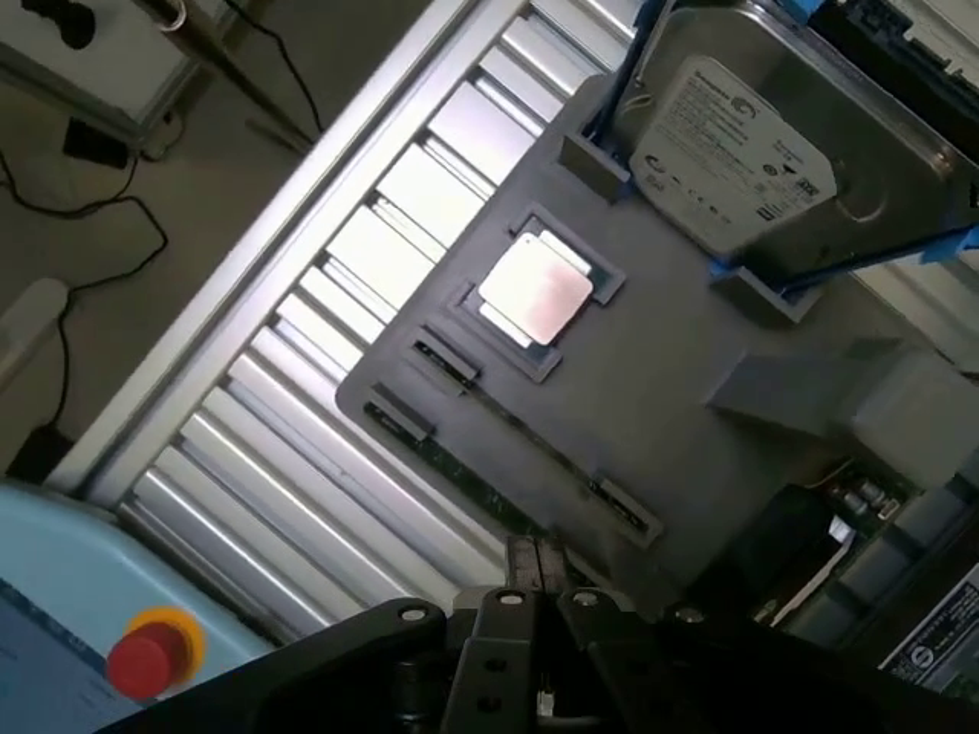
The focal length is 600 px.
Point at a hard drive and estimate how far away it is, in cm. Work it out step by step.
Location: (753, 133)
Edge pixels: (648, 47), (892, 250)
Apparent size = √((892 − 648)² + (250 − 47)²) = 317 px
Actual size ≈ 9.7 cm
Distance = focal length × actual size / apparent size = 600 × 9.7 / 317 = 18.4 cm
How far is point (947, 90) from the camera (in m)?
0.139
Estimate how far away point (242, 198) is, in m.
1.146
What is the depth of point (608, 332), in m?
0.290
